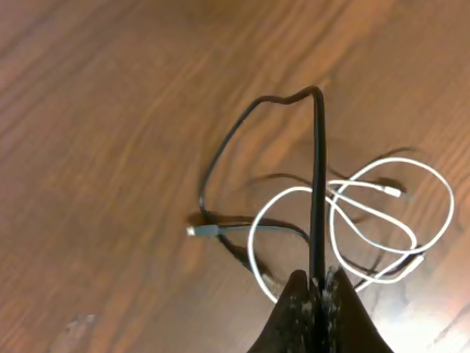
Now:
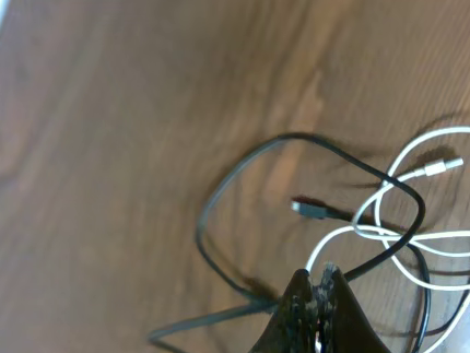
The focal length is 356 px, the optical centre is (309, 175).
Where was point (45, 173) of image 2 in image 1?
[16, 87]
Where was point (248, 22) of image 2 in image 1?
[277, 15]
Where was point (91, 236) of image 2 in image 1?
[60, 165]
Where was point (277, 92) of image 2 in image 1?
[287, 84]
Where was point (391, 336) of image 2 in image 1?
hidden
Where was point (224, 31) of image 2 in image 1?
[253, 15]
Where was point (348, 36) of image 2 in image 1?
[357, 58]
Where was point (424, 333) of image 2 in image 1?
hidden
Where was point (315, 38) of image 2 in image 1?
[331, 51]
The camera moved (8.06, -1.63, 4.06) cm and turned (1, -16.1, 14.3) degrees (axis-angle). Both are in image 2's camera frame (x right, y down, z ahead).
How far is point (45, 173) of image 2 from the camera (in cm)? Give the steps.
Same point in image 1: (16, 87)
Lens distortion: small
Without the rotation = (16, 87) rotated by (-1, 16.1, -14.3) degrees = (146, 159)
Disparity in x = 146 − 45 = 101 px
Pixels from centre = 146 − 309 = -163 px
Depth = (focal length × move right − pixels from centre × move ahead) ÷ disparity = (356 × 8.06 − (-163) × 4.06) ÷ 101 = (2869.36 − (-661.78)) ÷ 101 = 3531.14 ÷ 101 = 35.0 cm
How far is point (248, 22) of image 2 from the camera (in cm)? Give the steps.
Same point in image 1: (277, 15)
Lens distortion: small
Without the rotation = (277, 15) rotated by (-1, 16.1, -14.3) degrees = (339, 23)
Disparity in x = 339 − 248 = 91 px
Pixels from centre = 339 − 309 = 30 px
Depth = (focal length × move right − pixels from centre × move ahead) ÷ disparity = (356 × 8.06 − 30 × 4.06) ÷ 91 = (2869.36 − 121.8) ÷ 91 = 2747.56 ÷ 91 = 30.2 cm
